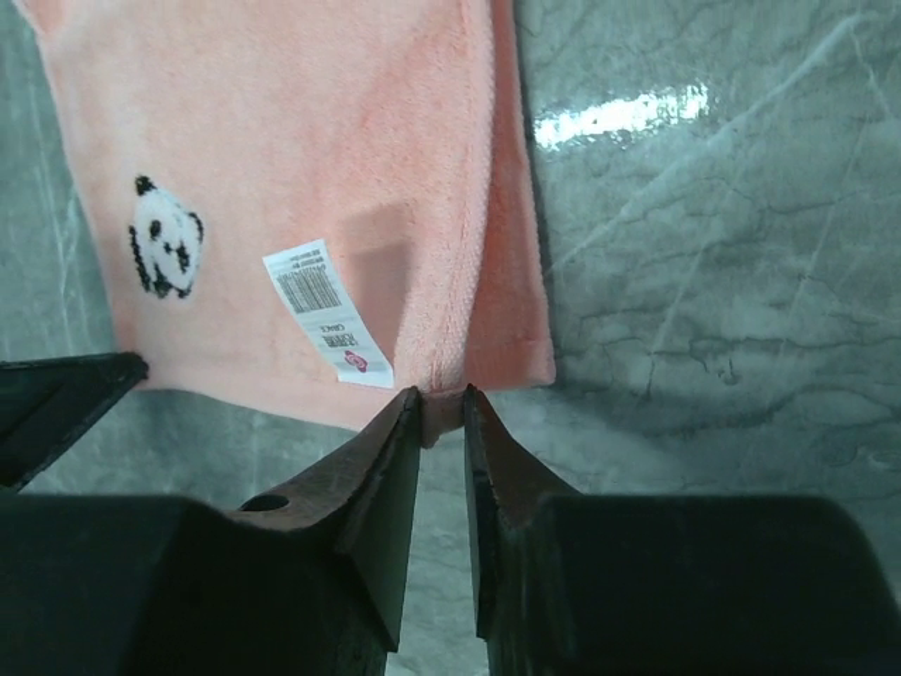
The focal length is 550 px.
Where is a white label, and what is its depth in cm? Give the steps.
Location: (311, 289)
Edges: (292, 250), (363, 383)
Apparent span = √((363 - 292)² + (383 - 250)²) = 151 px
Real span ≈ 5.2 cm
Depth = focal length · real span / apparent span = 550 · 5.2 / 151 = 18.9 cm
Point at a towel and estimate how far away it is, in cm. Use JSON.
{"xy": [240, 133], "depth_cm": 19.6}
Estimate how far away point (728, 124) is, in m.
0.12
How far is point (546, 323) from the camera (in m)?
0.15
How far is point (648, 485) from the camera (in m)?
0.15
